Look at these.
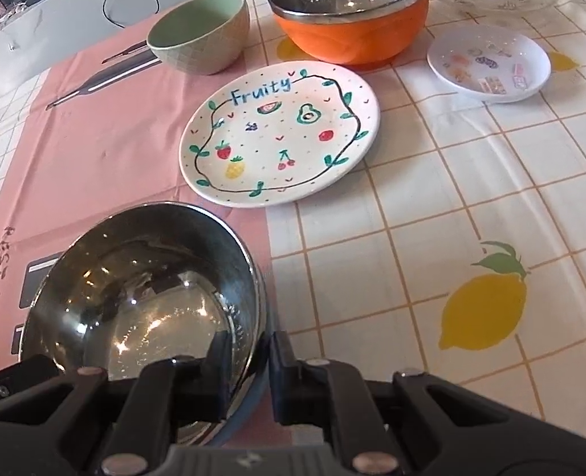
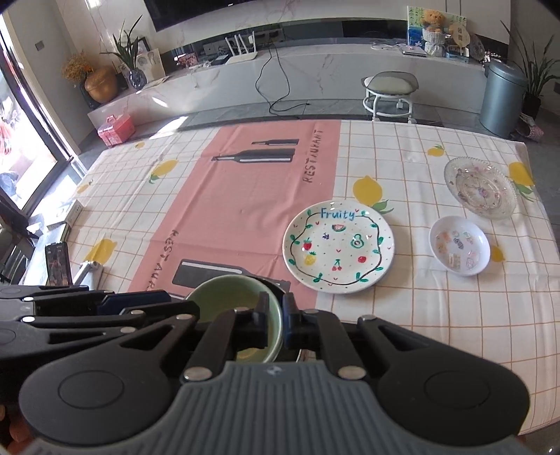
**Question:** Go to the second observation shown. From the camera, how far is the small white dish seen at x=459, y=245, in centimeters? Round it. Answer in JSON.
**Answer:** {"answer_cm": 29}

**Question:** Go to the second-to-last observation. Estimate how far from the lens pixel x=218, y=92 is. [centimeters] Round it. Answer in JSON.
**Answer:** {"answer_cm": 32}

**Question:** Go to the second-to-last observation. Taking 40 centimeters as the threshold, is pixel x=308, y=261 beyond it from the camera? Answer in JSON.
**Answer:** {"answer": false}

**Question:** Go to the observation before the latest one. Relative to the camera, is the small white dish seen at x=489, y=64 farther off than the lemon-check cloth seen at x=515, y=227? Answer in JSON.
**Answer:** {"answer": true}

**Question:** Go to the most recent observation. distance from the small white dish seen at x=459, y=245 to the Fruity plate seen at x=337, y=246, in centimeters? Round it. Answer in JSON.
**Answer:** {"answer_cm": 17}

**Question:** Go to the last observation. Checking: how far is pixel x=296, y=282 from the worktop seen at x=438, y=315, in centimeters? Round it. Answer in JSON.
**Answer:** {"answer_cm": 18}

